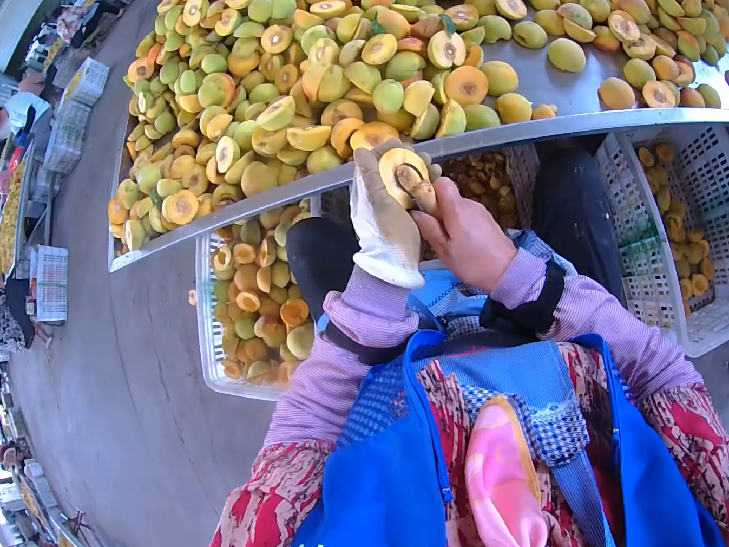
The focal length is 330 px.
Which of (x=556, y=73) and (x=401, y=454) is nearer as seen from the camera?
(x=401, y=454)

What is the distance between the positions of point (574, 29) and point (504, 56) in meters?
0.14

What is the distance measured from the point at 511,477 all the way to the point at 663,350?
0.20 meters

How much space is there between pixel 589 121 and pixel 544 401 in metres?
0.38

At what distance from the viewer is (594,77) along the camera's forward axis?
1.227ft

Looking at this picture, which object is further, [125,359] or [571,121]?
[125,359]

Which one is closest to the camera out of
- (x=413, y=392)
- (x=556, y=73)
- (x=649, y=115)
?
(x=413, y=392)

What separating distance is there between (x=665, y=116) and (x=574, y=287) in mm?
343

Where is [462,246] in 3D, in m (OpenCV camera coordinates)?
(0.084, -0.024, 0.279)

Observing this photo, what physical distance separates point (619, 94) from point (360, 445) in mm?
574

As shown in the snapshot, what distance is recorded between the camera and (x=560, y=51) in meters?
0.36

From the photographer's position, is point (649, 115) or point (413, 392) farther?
point (649, 115)

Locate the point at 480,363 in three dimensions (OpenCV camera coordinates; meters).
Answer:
(0.086, 0.067, 0.231)

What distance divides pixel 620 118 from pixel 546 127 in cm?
12.2

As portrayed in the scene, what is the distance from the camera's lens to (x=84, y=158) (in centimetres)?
170.0

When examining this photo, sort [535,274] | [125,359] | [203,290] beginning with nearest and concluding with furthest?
1. [535,274]
2. [203,290]
3. [125,359]

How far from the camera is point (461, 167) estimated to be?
0.81 m

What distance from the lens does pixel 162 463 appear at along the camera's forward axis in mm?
1243

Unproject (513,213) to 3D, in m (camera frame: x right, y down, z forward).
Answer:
(0.367, -0.149, 0.754)

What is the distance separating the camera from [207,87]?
20.64 inches

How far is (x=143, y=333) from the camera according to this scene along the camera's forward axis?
1260 millimetres

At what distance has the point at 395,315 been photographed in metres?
0.31

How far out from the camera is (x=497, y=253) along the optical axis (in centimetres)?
27.2
